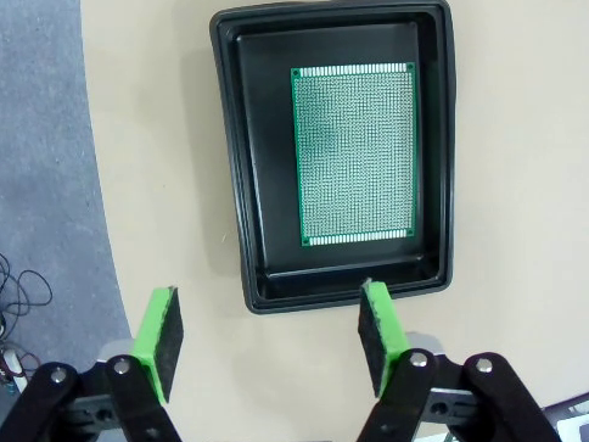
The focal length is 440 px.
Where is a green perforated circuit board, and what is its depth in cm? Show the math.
Location: (355, 111)
Endpoints: (352, 64), (363, 240)
Span in pixels = √((363 - 352)² + (240 - 64)²) = 176 px
Actual span ≈ 11.9 cm
Depth = focal length × actual span / span in pixels = 440 × 11.9 / 176 = 29.8 cm
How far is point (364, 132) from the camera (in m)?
0.277
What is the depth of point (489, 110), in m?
0.276
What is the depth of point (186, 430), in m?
0.353
